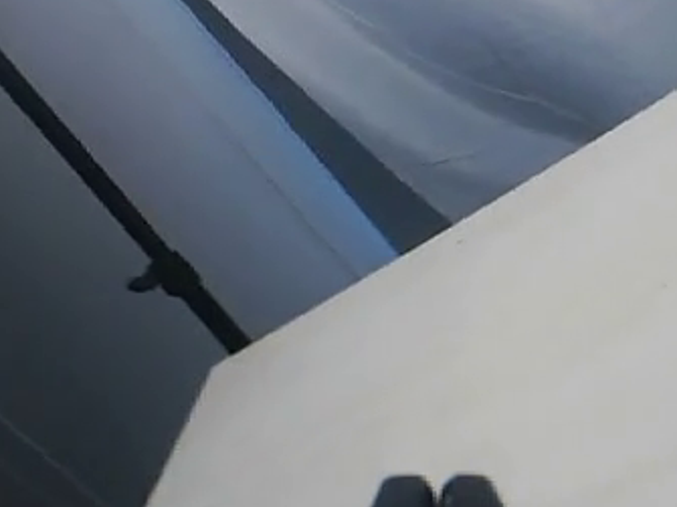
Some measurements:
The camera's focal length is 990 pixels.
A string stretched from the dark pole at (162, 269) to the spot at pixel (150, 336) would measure 0.283 m.
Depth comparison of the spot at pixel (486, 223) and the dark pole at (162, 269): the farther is the dark pole at (162, 269).
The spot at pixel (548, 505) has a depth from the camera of 0.414 m.
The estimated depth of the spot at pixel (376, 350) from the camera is 0.641 m.
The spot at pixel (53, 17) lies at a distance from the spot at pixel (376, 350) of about 0.504 m.
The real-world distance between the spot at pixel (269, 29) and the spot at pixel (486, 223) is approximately 0.346 m.
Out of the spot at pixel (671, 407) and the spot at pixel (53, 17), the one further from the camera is the spot at pixel (53, 17).
